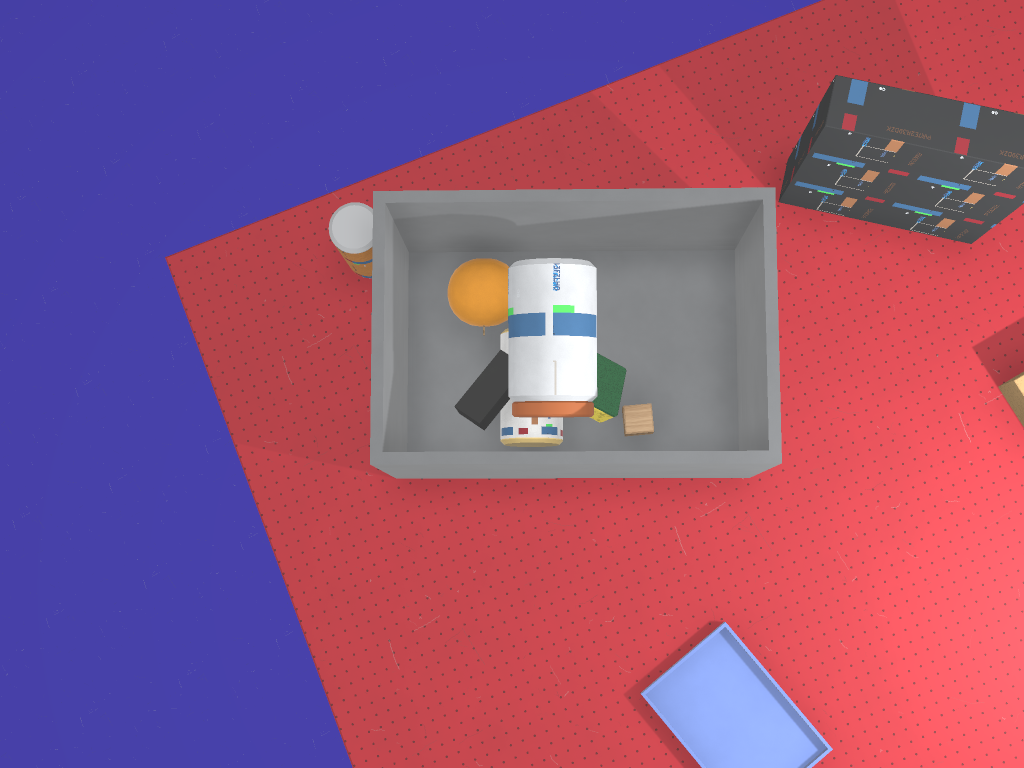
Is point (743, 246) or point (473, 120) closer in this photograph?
point (743, 246)

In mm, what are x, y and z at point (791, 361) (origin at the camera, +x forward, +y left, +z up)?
(1542, -302, 24)

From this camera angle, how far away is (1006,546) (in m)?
1.510

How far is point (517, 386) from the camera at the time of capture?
1369mm

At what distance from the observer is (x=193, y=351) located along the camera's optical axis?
8.172 feet

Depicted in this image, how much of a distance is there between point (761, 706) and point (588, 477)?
30.0 cm

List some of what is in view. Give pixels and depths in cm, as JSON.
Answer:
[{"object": "block", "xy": [486, 393], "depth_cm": 146.2}, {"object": "can", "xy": [354, 236], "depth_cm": 143.7}]

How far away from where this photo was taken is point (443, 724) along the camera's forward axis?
1.505 m

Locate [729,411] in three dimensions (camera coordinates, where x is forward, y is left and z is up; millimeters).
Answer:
(1534, -234, -30)

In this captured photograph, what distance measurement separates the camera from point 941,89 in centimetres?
157.5

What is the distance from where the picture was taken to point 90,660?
95.63 inches

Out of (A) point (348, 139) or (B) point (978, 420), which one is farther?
(A) point (348, 139)

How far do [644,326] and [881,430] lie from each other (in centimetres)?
27.7

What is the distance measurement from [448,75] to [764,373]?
1.363 meters

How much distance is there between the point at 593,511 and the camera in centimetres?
152.8

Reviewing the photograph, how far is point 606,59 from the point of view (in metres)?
2.534

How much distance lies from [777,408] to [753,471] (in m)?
0.127

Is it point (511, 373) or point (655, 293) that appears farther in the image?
point (655, 293)
